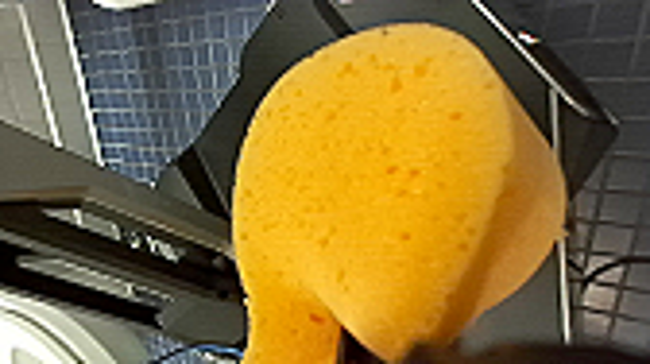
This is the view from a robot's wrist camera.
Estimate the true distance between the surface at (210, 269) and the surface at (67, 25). Looks like 108.2 cm.
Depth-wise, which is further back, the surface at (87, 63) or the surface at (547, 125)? The surface at (87, 63) lies farther out.
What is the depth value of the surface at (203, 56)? Close to 78.6 cm.
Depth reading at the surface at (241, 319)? Close to 30.5 cm.
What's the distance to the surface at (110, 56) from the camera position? Its depth is about 93.6 cm.
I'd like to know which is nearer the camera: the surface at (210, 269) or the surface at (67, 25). The surface at (210, 269) is in front.
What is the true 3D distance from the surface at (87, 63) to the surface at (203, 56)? They're about 46.6 cm apart.
